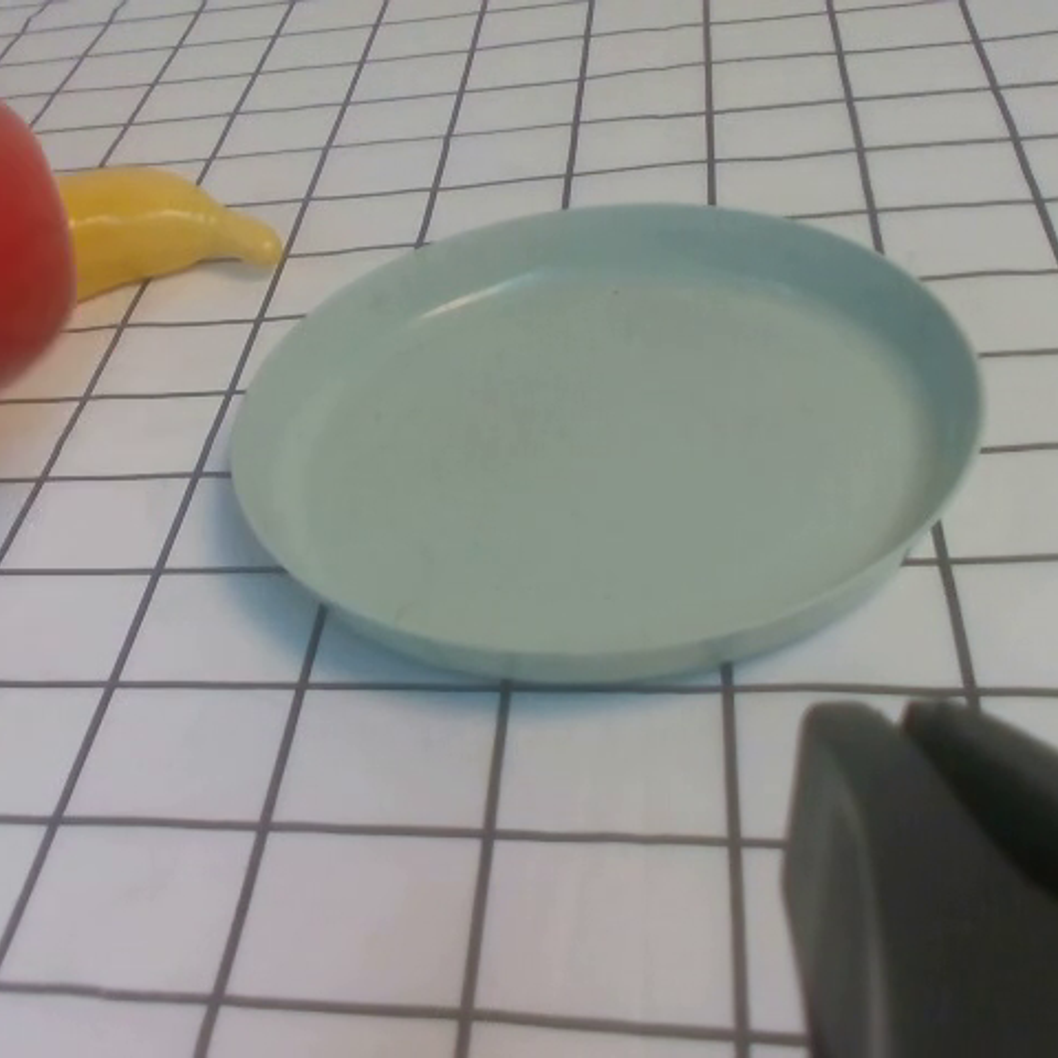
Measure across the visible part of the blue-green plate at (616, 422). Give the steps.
Actual span ≈ 19.2 cm
Opposite edges: (232, 444), (977, 444)
Span in pixels = 977 - 232 = 745 px
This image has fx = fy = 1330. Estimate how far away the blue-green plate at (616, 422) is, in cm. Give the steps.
Depth = focal length * actual span / span in pixels = 1330 * 19.2 / 745 = 34.3 cm
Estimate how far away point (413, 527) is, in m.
0.35
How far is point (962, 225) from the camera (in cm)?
41.6
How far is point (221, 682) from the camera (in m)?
0.33
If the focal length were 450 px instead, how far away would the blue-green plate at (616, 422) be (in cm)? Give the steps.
Depth = focal length * actual span / span in pixels = 450 * 19.2 / 745 = 11.6 cm
